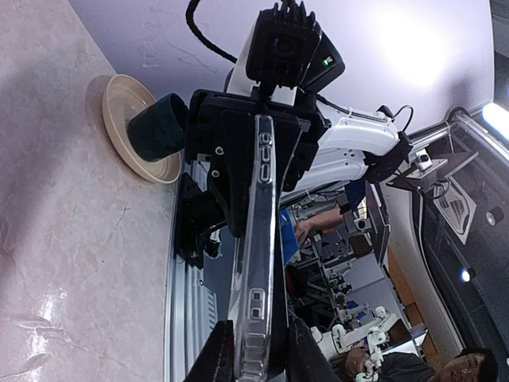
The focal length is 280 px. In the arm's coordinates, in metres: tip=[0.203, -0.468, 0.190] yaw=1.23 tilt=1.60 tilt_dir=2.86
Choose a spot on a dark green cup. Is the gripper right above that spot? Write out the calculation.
Dark green cup: pixel (156, 134)
Where the gripper would land: (28, 370)
Offset right in the picture ≈ -0.077 m (measured parallel to the ground, though from here the point appears right of the landing spot)
Offset up in the picture ≈ 0.326 m
Picture right, in the arm's axes = (cos(yaw), sin(yaw)) = (cos(1.23), sin(1.23)) = (0.334, 0.942)
Picture up, in the arm's axes = (-sin(yaw), cos(yaw)) = (-0.942, 0.334)
Move = offset right × picture right + offset up × picture up = -0.077 × (0.334, 0.942) + 0.326 × (-0.942, 0.334) = (-0.333, 0.036) m
Goal = tip + move = (0.203, -0.468) + (-0.333, 0.036) = (-0.130, -0.432) m
Length of the move = √((-0.333)² + 0.036²) = 0.335 m
Lined up (within 0.02 m)? 0.335 ≥ 0.02, so no
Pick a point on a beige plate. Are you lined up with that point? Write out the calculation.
Beige plate: pixel (126, 99)
Where the gripper would land: (28, 370)
Offset right in the picture ≈ -0.158 m (measured parallel to the ground, though from here the point appears right of the landing spot)
Offset up in the picture ≈ 0.378 m
Picture right, in the arm's axes = (cos(yaw), sin(yaw)) = (cos(1.23), sin(1.23)) = (0.334, 0.942)
Picture up, in the arm's axes = (-sin(yaw), cos(yaw)) = (-0.942, 0.334)
Move = offset right × picture right + offset up × picture up = -0.158 × (0.334, 0.942) + 0.378 × (-0.942, 0.334) = (-0.409, -0.023) m
Goal = tip + move = (0.203, -0.468) + (-0.409, -0.023) = (-0.206, -0.491) m
Length of the move = √((-0.409)² + (-0.023)²) = 0.410 m
Lined up (within 0.02 m)? 0.410 ≥ 0.02, so no
